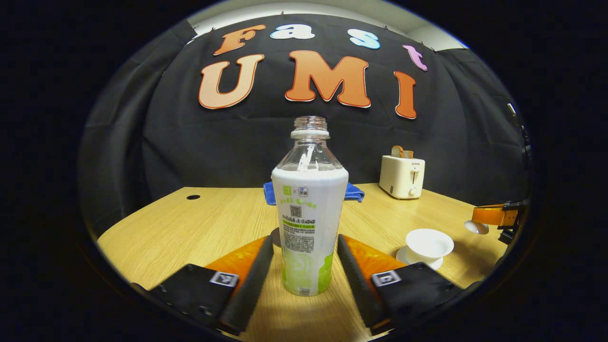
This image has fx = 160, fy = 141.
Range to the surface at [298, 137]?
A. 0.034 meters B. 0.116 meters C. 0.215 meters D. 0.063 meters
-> B.
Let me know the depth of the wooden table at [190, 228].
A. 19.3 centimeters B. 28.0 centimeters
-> B.
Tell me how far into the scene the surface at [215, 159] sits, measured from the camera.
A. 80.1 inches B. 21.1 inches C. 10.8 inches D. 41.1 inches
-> B.
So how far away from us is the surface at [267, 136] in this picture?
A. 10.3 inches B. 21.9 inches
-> B.
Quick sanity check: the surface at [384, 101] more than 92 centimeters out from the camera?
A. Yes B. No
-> B.
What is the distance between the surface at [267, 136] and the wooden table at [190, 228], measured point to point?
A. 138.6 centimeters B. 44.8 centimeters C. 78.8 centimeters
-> B.
